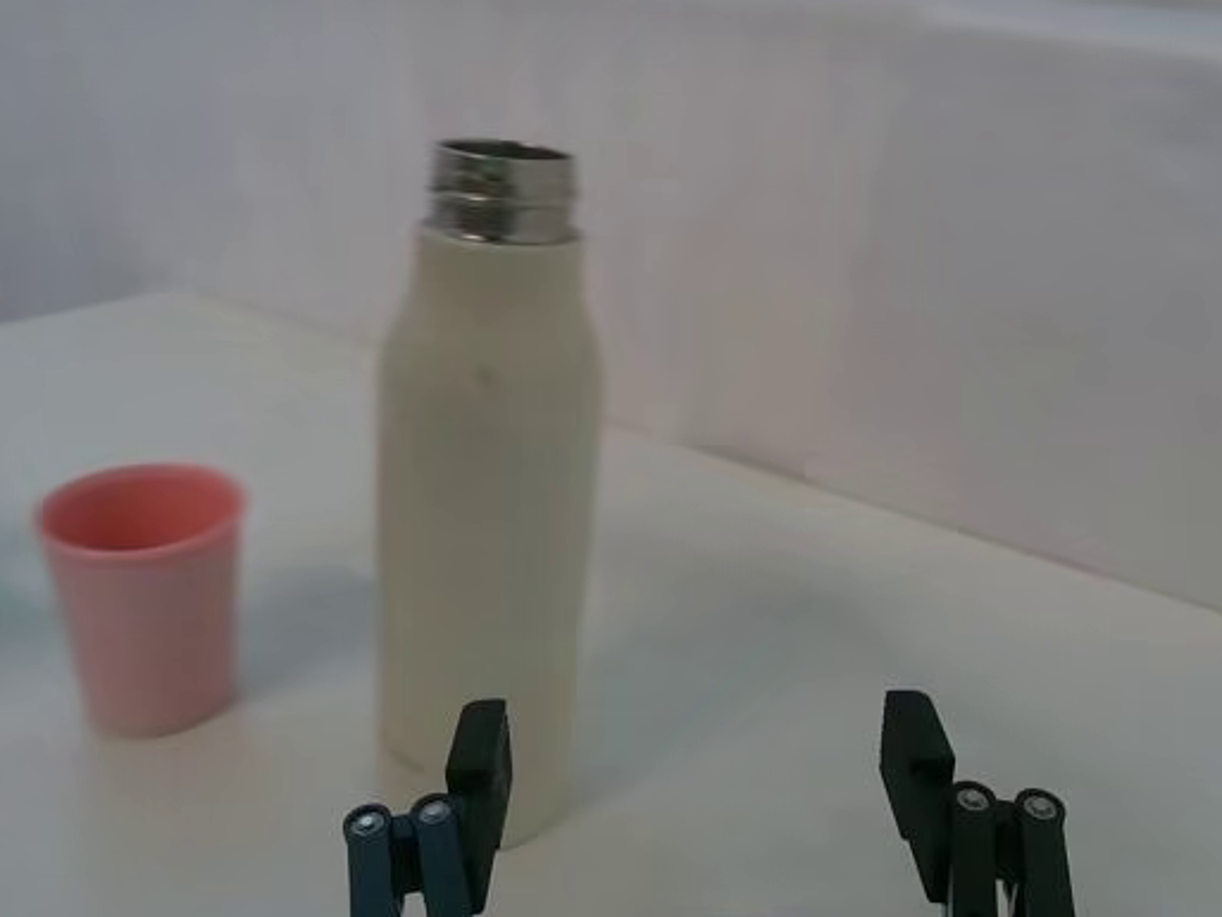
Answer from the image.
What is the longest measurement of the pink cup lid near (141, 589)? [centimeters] At its longest, the pink cup lid near (141, 589) measures roughly 10.0 cm.
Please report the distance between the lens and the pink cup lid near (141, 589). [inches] The pink cup lid near (141, 589) has a depth from the camera of 12.2 in.
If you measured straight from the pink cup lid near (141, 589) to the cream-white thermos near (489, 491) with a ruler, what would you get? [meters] The pink cup lid near (141, 589) and the cream-white thermos near (489, 491) are 0.140 m apart.
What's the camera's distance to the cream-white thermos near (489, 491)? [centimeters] Relative to the camera, the cream-white thermos near (489, 491) sits at a depth of 25.9 cm.
